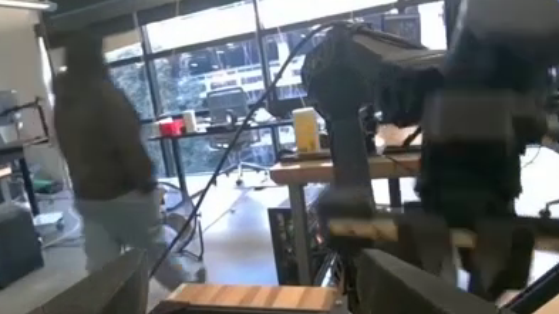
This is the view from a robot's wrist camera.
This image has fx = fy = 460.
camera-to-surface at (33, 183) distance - 15 feet
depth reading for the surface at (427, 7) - 14 feet
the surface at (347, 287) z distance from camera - 2 feet
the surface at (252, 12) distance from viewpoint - 15 feet
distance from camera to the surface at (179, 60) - 16 feet
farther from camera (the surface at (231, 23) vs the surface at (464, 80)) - the surface at (231, 23)
